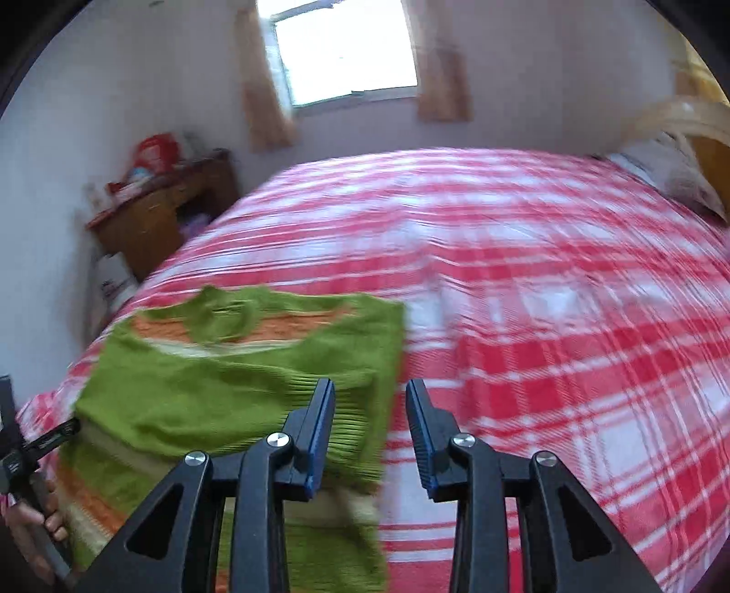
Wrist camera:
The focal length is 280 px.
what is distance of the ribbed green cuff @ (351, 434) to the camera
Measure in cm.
16.0 cm
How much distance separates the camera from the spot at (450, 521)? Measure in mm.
124 mm
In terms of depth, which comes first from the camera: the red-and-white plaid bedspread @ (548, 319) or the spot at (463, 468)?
The spot at (463, 468)
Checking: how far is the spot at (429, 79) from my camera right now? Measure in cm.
132.9 cm
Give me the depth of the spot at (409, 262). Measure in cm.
33.8 cm
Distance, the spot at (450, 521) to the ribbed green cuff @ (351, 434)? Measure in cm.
8.2 cm
